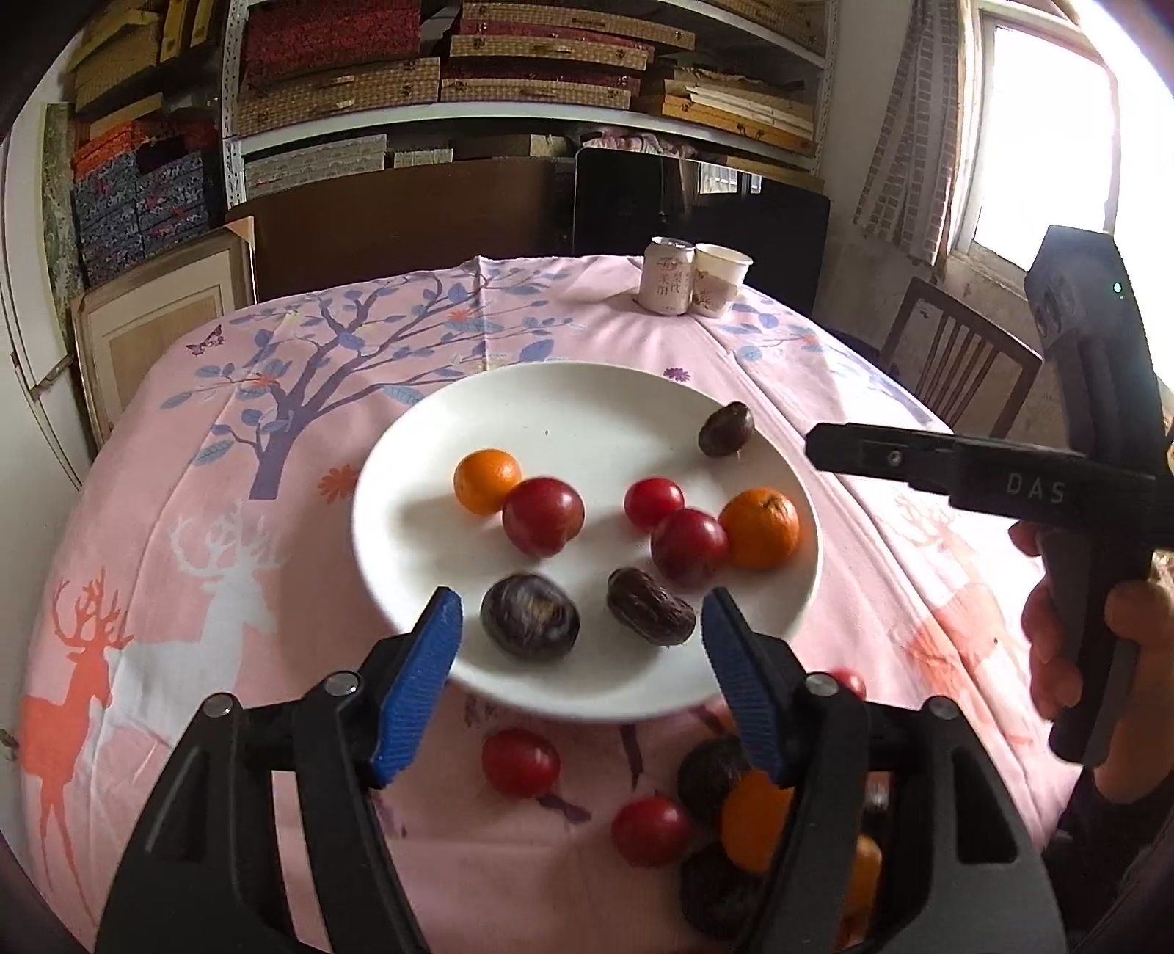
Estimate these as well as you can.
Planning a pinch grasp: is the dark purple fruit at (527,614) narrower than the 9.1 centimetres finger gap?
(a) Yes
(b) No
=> a
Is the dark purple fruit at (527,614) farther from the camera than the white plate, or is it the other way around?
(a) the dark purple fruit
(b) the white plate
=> b
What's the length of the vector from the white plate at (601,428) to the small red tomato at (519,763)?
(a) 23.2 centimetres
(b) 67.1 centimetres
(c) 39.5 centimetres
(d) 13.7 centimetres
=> a
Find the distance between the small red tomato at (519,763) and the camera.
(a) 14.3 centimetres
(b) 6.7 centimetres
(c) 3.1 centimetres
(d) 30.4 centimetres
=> a
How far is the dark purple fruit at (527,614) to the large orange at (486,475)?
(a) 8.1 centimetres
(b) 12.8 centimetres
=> a
